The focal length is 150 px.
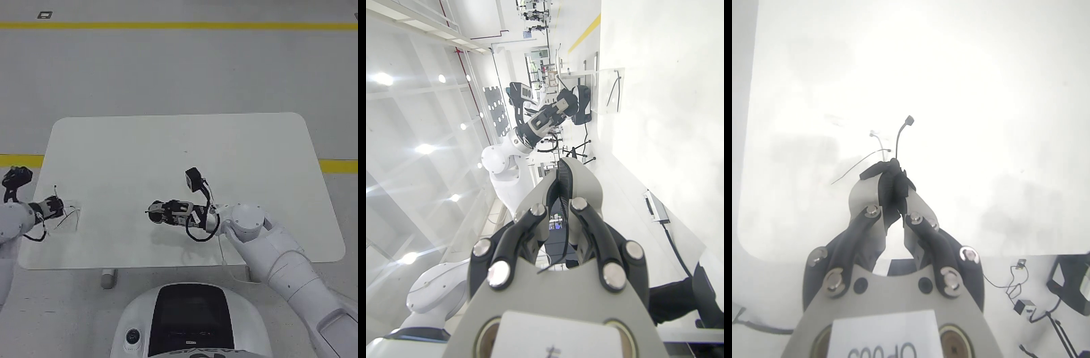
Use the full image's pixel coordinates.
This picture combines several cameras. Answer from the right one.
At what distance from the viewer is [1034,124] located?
35.1 centimetres

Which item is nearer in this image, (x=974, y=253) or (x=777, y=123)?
(x=974, y=253)

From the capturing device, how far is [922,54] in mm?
221

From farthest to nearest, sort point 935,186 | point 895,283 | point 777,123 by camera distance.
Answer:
point 935,186 > point 777,123 > point 895,283

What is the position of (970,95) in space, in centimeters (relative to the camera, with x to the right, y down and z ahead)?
(9.9, -14.2, 26.8)

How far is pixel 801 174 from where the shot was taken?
0.186 m

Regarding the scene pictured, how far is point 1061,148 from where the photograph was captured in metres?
0.409

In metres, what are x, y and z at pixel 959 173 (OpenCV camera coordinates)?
(0.089, -0.009, 0.294)

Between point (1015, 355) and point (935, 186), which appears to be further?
point (1015, 355)

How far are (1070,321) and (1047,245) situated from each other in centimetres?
369.6

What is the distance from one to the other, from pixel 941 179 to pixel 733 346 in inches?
58.69

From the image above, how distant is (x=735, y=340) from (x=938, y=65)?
1.577 metres

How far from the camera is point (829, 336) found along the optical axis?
0.167 ft

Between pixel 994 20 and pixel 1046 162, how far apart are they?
32.1 centimetres

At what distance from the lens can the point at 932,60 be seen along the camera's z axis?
0.750ft

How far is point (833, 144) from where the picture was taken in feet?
0.638

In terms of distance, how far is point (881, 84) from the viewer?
205 mm
